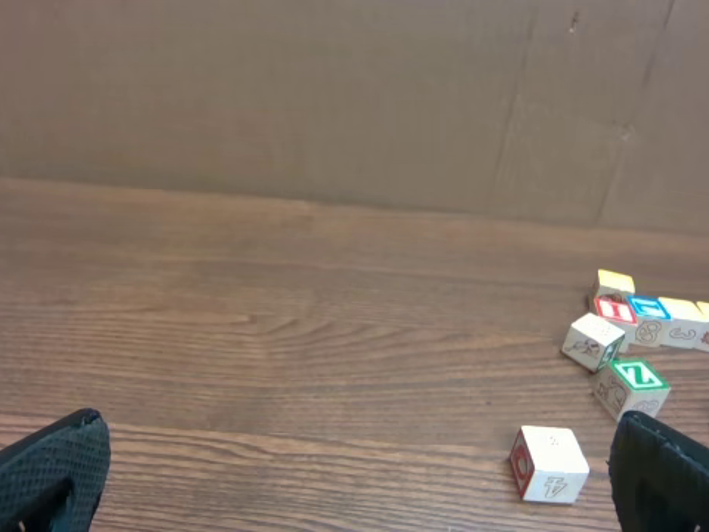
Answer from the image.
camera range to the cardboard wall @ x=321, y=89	54.8 cm
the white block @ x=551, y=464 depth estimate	25.7 cm
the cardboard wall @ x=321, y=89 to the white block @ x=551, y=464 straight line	44.8 cm
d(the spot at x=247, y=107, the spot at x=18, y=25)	26.2 cm
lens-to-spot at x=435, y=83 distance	54.0 cm
